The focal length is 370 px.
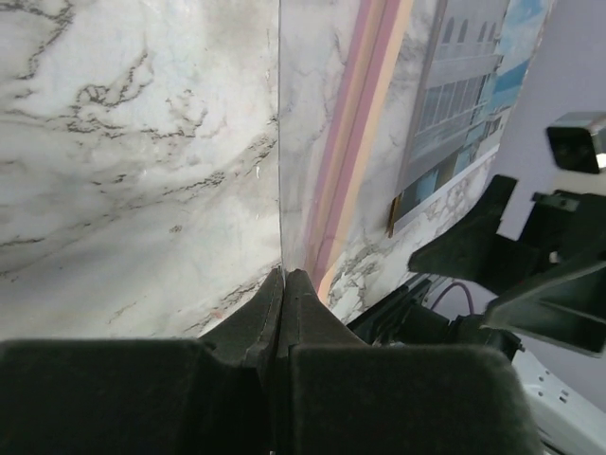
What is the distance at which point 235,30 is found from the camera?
145 mm

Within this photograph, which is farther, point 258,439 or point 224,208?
point 224,208

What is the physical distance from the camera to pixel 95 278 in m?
0.139

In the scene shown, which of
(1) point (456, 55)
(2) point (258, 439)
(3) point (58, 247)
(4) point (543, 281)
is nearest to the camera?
(2) point (258, 439)

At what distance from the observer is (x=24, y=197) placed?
110 millimetres

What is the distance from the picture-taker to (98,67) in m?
0.113

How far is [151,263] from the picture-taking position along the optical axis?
15.8 cm

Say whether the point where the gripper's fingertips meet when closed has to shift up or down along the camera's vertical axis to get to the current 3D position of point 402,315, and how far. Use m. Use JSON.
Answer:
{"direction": "down", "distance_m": 0.099}

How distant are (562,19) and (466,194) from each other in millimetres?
321

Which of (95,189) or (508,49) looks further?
(508,49)

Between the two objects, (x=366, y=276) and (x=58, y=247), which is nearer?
(x=58, y=247)

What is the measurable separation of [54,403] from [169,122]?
0.408 feet

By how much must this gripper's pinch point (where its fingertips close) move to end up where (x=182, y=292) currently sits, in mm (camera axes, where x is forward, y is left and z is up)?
(29, 53, -10)

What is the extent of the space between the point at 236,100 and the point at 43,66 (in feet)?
0.237

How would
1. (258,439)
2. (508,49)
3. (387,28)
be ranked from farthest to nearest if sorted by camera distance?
(508,49) → (387,28) → (258,439)

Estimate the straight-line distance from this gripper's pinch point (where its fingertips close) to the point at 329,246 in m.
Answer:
0.095

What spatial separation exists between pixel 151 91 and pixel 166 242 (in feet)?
0.204

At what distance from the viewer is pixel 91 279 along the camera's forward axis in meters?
0.138

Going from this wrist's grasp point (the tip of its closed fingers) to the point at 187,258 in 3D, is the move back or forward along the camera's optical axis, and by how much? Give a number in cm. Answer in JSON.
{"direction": "forward", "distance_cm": 2.4}

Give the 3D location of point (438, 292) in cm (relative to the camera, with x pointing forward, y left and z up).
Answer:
(68.3, -24.6, -11.1)

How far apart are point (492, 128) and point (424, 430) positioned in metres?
0.613

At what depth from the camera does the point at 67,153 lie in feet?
0.378

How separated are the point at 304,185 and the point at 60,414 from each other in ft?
0.643

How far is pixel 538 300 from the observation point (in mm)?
229

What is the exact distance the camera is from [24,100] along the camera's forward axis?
3.99 inches

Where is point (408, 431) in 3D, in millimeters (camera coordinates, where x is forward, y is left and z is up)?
(30, -8, -16)

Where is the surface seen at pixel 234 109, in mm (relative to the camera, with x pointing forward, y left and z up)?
(160, 31, 53)
